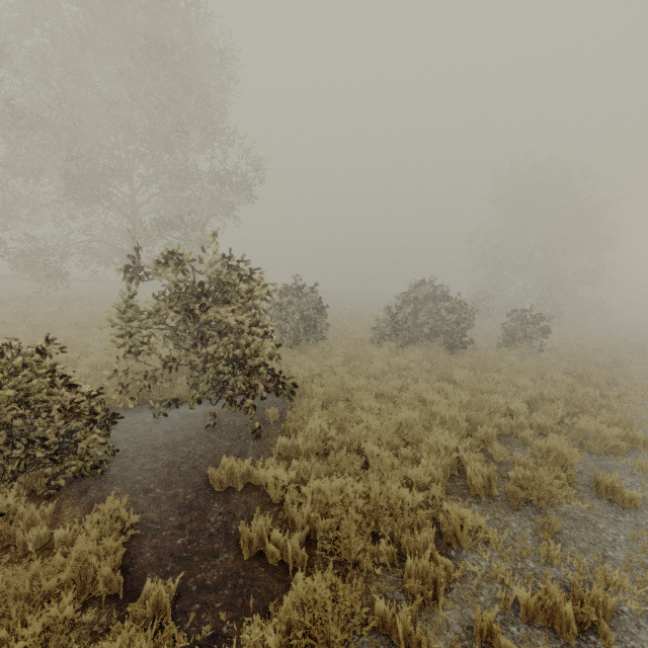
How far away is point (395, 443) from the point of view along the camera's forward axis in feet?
19.3

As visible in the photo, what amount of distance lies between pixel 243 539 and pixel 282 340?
10575 mm

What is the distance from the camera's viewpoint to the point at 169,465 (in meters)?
5.38

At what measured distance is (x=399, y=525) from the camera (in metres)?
4.22

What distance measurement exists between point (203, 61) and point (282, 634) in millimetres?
22145

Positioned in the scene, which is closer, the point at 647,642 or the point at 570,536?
the point at 647,642

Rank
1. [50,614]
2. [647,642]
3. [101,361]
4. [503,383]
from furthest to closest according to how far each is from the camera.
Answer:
[503,383], [101,361], [647,642], [50,614]

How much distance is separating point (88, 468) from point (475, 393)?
30.1ft

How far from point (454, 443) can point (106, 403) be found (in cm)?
748

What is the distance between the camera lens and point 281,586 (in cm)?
346

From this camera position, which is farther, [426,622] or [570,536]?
[570,536]

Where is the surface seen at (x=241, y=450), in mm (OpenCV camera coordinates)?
(-1532, 2340, 6016)

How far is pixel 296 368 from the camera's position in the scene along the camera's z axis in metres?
9.33

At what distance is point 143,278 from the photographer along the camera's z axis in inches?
250

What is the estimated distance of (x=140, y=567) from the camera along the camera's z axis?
11.6ft

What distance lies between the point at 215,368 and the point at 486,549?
587cm

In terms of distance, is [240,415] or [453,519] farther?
[240,415]

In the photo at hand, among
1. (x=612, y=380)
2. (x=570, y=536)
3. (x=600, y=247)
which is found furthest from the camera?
(x=600, y=247)

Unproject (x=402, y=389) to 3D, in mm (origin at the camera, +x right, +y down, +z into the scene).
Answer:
(2399, 1997, 9906)

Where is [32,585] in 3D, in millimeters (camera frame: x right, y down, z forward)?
(-2625, 2360, 2922)
